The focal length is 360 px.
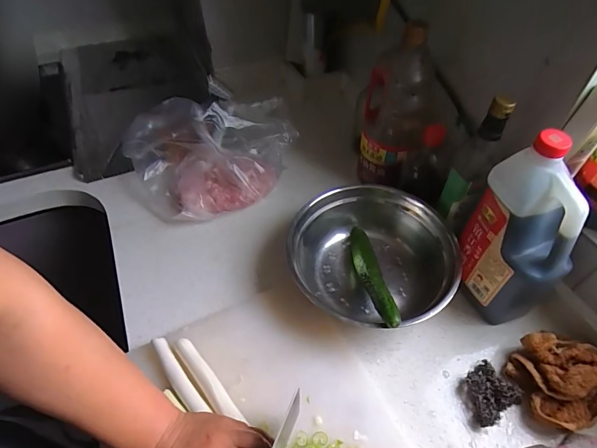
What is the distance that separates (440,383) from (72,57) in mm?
1343

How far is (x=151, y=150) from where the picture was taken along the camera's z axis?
2.355 feet

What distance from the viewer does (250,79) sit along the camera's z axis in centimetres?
132.2

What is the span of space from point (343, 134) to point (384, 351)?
2.971 ft

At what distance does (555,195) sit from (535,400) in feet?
0.874

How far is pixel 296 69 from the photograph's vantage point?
1.186m

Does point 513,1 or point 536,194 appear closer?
point 536,194

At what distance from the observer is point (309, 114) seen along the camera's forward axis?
1311mm

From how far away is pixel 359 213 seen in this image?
0.678 m

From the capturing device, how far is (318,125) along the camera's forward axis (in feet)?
4.335

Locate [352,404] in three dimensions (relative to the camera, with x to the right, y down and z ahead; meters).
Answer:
(0.071, 0.237, 0.474)

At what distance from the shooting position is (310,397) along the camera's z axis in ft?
1.560

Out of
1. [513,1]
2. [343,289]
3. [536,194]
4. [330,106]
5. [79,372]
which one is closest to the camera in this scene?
[79,372]

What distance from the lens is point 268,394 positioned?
1.568 ft

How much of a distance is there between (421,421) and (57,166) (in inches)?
34.05

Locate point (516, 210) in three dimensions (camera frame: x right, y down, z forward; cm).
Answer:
(27.0, -1.7, 43.5)

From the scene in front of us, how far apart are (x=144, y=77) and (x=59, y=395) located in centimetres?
116.9

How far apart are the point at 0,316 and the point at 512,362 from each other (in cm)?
57.7

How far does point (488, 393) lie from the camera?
464 millimetres

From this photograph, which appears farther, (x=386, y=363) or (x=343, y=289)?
(x=343, y=289)

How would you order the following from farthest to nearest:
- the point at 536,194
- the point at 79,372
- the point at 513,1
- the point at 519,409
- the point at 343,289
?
1. the point at 513,1
2. the point at 343,289
3. the point at 519,409
4. the point at 536,194
5. the point at 79,372

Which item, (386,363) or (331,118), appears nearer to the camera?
(386,363)

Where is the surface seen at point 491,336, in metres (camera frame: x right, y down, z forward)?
(0.295, 0.171, 0.537)
